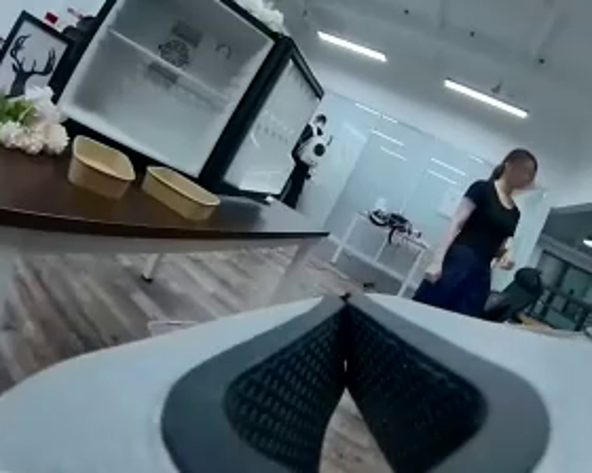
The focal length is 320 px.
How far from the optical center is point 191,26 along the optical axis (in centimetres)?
81.2

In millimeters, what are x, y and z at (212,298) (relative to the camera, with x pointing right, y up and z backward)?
(-510, -391, -2041)

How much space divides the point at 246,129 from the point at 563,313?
431.4 cm

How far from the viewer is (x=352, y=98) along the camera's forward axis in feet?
16.656

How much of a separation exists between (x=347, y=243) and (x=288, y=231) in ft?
11.124

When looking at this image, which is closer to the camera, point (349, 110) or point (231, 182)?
point (231, 182)

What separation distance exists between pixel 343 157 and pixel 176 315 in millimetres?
4000

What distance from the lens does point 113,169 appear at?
2.133 feet

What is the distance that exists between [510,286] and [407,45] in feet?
13.826

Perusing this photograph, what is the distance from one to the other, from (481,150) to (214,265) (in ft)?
13.838

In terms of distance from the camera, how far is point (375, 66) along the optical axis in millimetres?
4981

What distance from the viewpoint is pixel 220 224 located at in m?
0.766

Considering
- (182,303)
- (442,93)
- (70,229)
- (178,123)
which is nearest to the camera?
(70,229)

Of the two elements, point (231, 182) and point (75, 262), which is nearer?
point (231, 182)

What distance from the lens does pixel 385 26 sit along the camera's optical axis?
4.339 m

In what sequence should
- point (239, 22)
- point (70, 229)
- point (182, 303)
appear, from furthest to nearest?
point (182, 303) → point (239, 22) → point (70, 229)

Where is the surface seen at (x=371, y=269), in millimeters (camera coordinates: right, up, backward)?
(958, -448, -4179)

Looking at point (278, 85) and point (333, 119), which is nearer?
point (278, 85)

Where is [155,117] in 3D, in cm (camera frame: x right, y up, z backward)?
(-43.4, 33.6, -89.5)

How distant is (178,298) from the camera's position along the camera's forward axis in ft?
6.021

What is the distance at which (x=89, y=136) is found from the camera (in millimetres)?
677

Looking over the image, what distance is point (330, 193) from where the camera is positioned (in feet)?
16.850

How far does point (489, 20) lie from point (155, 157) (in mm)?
4373
